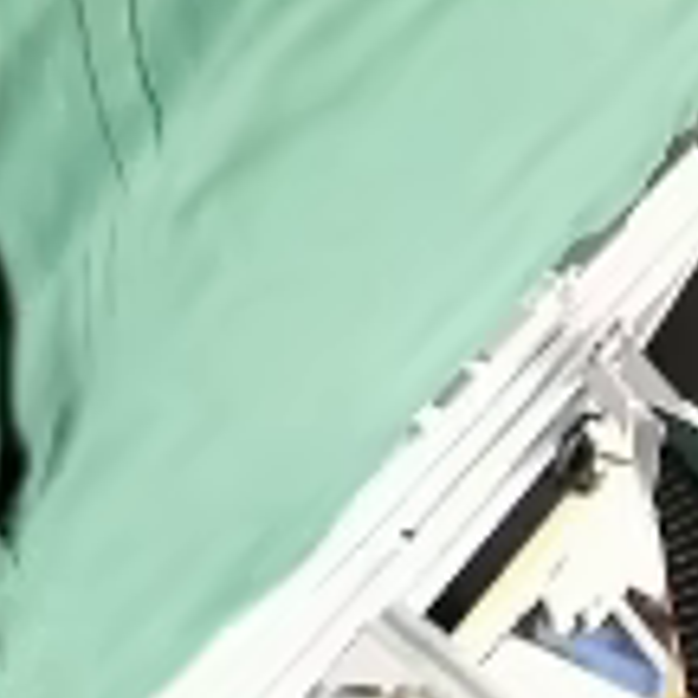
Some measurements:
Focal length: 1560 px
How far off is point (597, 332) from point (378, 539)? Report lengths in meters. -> 0.158 meters
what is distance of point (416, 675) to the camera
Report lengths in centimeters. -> 57.6 centimeters
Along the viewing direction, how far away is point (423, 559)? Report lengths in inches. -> 25.7 inches
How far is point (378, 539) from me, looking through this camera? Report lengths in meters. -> 0.600 meters
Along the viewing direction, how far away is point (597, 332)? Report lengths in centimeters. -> 69.4 centimeters
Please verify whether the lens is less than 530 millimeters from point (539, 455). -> no
